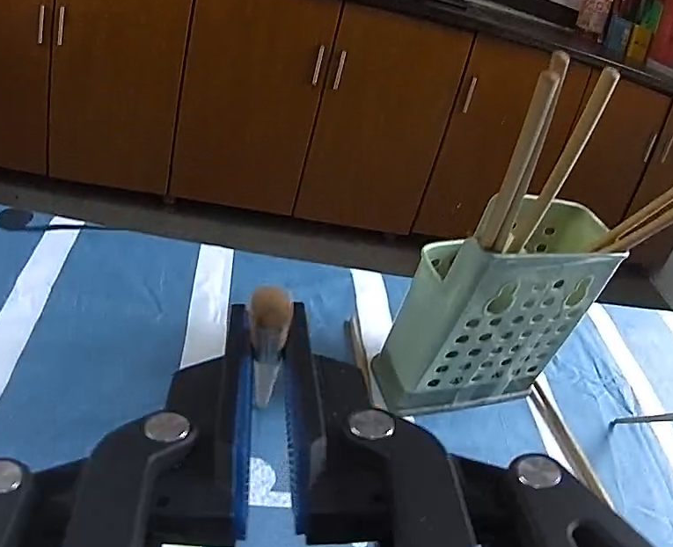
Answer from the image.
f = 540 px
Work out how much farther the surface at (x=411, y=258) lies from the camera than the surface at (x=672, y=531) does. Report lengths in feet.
Behind the surface at (x=672, y=531), at a greater camera distance, sits the surface at (x=411, y=258), by 4.6 ft.

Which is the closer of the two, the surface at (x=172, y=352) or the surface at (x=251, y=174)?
Between the surface at (x=172, y=352) and the surface at (x=251, y=174), the one more in the foreground is the surface at (x=172, y=352).

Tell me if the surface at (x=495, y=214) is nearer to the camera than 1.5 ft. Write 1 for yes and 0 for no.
1

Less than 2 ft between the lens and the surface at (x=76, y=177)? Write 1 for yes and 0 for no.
0

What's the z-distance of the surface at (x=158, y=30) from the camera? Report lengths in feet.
Measured from the camera, the surface at (x=158, y=30) is 4.1 ft away.

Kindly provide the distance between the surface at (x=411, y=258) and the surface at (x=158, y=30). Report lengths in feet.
The surface at (x=158, y=30) lies at a distance from the surface at (x=411, y=258) of about 3.3 ft.

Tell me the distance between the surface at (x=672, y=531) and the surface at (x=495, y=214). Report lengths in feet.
The surface at (x=672, y=531) and the surface at (x=495, y=214) are 1.0 ft apart.

